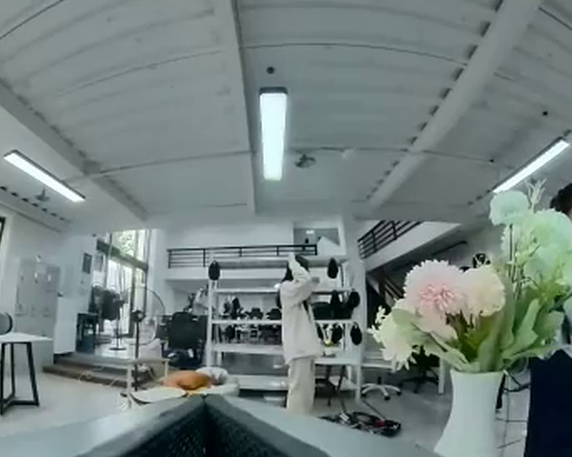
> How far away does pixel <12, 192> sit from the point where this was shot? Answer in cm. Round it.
246 centimetres
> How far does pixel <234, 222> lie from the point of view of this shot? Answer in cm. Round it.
409 centimetres
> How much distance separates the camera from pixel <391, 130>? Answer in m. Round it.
2.78 metres
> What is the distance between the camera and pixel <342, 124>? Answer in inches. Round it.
104 inches
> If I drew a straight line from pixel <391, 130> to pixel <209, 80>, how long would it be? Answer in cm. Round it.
193 centimetres
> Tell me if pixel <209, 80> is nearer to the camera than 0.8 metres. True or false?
False
